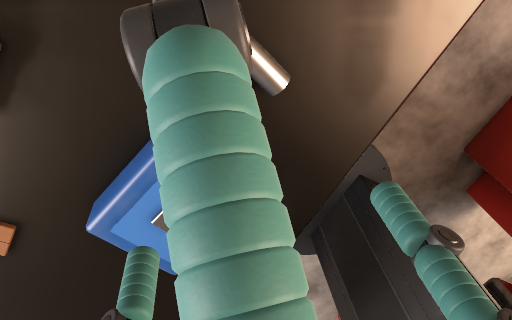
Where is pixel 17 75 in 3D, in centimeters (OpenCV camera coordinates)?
(-23.8, -8.4, 38.9)

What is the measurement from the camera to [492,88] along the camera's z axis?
4.292ft

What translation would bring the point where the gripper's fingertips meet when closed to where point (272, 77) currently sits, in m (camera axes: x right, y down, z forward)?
(0.021, -0.086, 0.218)

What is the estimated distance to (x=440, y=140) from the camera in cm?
139.2

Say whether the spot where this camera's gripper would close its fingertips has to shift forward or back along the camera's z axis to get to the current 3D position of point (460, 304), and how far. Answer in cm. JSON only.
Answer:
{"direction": "back", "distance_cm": 4.3}

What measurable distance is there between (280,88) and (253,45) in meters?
0.052

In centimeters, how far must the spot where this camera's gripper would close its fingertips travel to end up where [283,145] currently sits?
30.0

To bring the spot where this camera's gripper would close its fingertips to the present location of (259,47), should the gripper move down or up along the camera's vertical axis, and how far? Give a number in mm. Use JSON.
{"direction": "up", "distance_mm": 114}

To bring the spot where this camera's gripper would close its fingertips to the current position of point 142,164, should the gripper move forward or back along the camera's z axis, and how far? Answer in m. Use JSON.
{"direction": "forward", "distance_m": 0.227}

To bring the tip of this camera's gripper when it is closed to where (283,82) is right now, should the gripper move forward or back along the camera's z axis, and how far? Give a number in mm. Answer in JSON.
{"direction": "forward", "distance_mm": 224}

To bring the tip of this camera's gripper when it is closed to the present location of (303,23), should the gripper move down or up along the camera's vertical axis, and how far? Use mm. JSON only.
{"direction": "up", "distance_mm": 143}

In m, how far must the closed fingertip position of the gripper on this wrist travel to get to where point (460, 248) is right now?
0.094

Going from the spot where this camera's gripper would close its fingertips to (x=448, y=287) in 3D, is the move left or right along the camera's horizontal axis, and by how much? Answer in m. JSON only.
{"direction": "right", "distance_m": 0.073}

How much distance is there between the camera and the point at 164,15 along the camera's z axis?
0.187ft

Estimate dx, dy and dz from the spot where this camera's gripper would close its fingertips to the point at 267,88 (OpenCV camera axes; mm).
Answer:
(16, -77, 227)

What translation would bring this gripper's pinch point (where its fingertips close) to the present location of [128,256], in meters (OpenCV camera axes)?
(-0.058, 0.044, 0.012)

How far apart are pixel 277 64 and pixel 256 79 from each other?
0.086ft

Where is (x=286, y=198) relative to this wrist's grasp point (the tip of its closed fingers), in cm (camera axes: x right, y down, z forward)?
(4.5, 4.8, 34.0)

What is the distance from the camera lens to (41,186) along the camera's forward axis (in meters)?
0.458

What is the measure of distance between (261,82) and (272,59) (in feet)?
0.083
